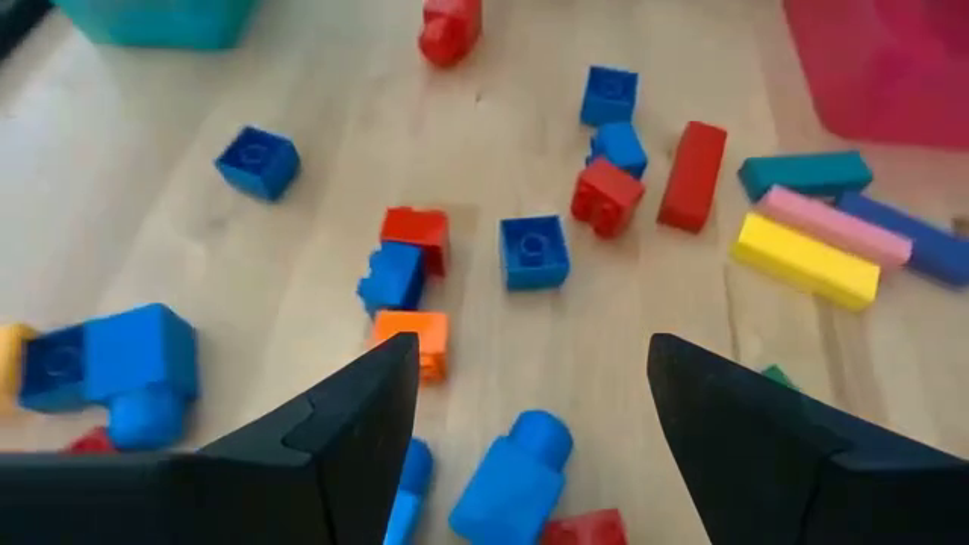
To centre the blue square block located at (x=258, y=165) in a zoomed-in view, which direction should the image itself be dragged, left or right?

Right

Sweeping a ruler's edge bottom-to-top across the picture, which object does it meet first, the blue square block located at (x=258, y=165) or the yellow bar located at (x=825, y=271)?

The yellow bar

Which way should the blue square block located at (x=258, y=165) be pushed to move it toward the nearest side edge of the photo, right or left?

Left

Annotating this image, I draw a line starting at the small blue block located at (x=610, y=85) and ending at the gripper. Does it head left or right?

Left

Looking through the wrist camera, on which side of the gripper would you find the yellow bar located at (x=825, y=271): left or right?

Right

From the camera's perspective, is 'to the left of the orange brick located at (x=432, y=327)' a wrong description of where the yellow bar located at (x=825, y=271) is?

Yes

